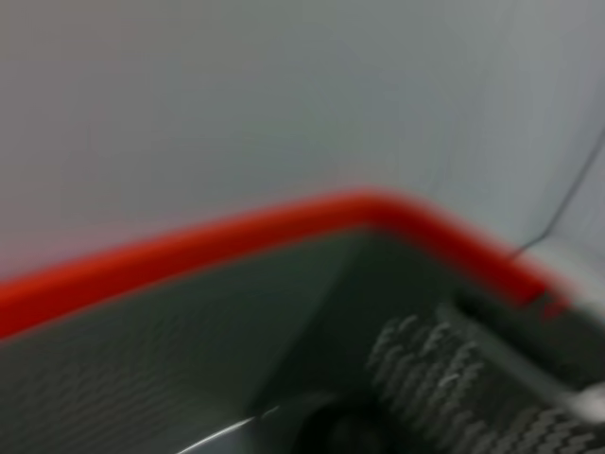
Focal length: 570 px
Could you figure out which of the surface at 579,341 and the surface at 549,22 is farther away? -> The surface at 549,22.
Could you figure out which of the surface at 509,301 and the surface at 432,116 is farther away? -> The surface at 432,116.
Could you figure out which of the surface at 221,43 and the surface at 544,156 is farther away? -> The surface at 544,156.
Depth of the surface at 76,149 from the viewer (inches)? -> About 9.1 inches.
How far is the surface at 509,301 from the surface at 221,43 (inches)? -> About 9.0 inches.
Please compute the straight-line distance between the surface at 544,156 and the surface at 549,22. In inches, please. -> About 8.1 inches.
